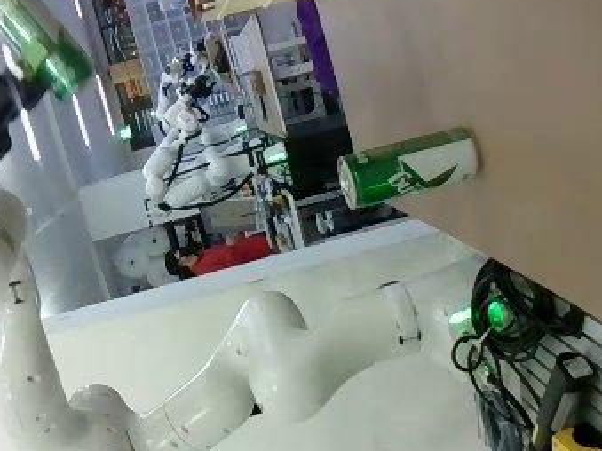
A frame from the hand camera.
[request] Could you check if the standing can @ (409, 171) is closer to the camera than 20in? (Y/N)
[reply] N.
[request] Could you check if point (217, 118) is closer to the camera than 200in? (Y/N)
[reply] Y.
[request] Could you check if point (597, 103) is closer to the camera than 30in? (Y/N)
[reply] Y.
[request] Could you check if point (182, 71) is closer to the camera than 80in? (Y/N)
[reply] N.
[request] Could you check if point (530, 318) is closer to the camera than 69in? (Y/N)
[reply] Y.
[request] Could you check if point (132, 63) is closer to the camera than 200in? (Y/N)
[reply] N.
